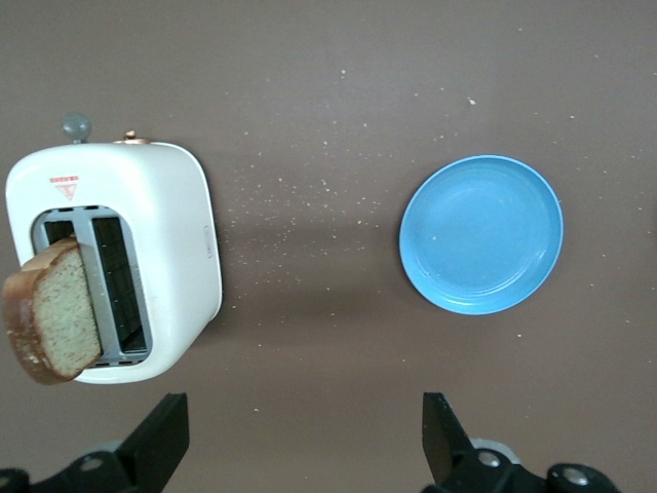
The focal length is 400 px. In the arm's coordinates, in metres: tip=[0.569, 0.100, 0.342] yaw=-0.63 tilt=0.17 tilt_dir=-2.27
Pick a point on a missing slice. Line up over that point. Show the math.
Missing slice: at (54, 321)
Where the gripper would land: (327, 228)
Error right in the picture ≈ -0.211 m
Error up in the picture ≈ -0.029 m
Picture right, in the arm's axes = (cos(yaw), sin(yaw)) = (cos(-0.63), sin(-0.63)) = (0.808, -0.589)
Picture up, in the arm's axes = (-sin(yaw), cos(yaw)) = (0.589, 0.808)
Move = error right × picture right + error up × picture up = -0.211 × (0.808, -0.589) + (-0.029) × (0.589, 0.808) = (-0.188, 0.101) m
New position = tip + move = (0.569, 0.100) + (-0.188, 0.101) = (0.381, 0.201) m
Length of the move = √((-0.188)² + 0.101²) = 0.213 m
Lined up before moving (within 0.02 m)? 0.213 ≥ 0.02, so no
